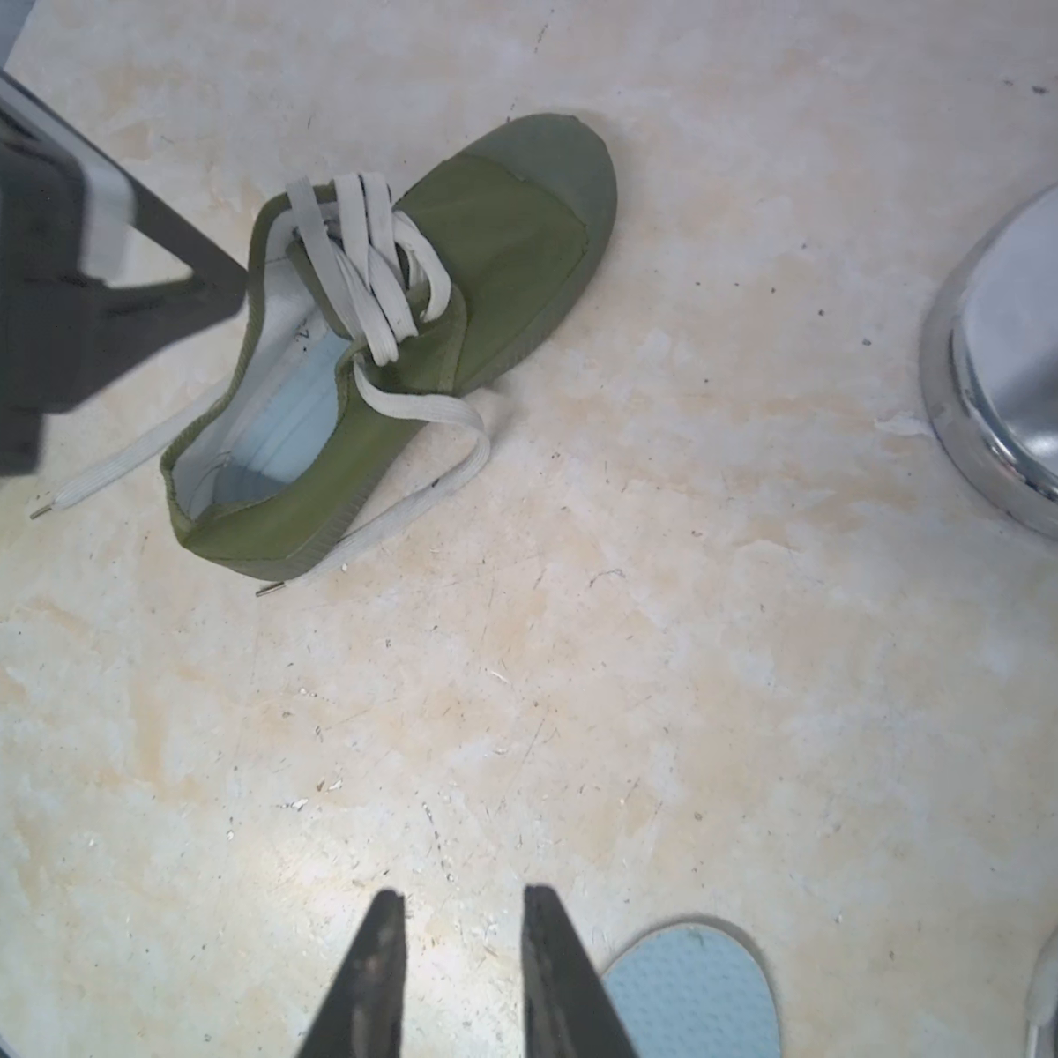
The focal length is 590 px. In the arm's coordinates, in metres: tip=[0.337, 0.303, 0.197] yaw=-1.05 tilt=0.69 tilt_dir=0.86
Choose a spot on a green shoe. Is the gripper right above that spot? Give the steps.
Green shoe: at (396, 314)
Going straight down, the gripper lands at: (576, 750)
Offset right in the picture: about -0.062 m
Offset up in the picture: about 0.168 m
Picture right, in the arm's axes = (cos(yaw), sin(yaw)) = (cos(-1.05), sin(-1.05)) = (0.498, -0.867)
Picture up, in the arm's axes = (-sin(yaw), cos(yaw)) = (0.867, 0.498)
Move = offset right * picture right + offset up * picture up = -0.062 * (0.498, -0.867) + 0.168 * (0.867, 0.498) = (0.115, 0.137) m
Target = tip + move = (0.337, 0.303) + (0.115, 0.137) = (0.452, 0.440) m
Distance to move = sqrt(0.115^2 + 0.137^2) = 0.179 m
Lined up (within 0.02 m)? 0.179 >= 0.02, so no
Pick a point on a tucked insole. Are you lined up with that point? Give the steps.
Tucked insole: at (278, 446)
Going straight down, the gripper lands at: (576, 750)
Offset right in the picture: about -0.150 m
Offset up in the picture: about 0.141 m
Picture right, in the arm's axes = (cos(yaw), sin(yaw)) = (cos(-1.05), sin(-1.05)) = (0.498, -0.867)
Picture up, in the arm's axes = (-sin(yaw), cos(yaw)) = (0.867, 0.498)
Move = offset right * picture right + offset up * picture up = -0.150 * (0.498, -0.867) + 0.141 * (0.867, 0.498) = (0.048, 0.200) m
Target = tip + move = (0.337, 0.303) + (0.048, 0.200) = (0.385, 0.503) m
Distance to move = sqrt(0.048^2 + 0.200^2) = 0.206 m
Lined up (within 0.02 m)? 0.206 >= 0.02, so no
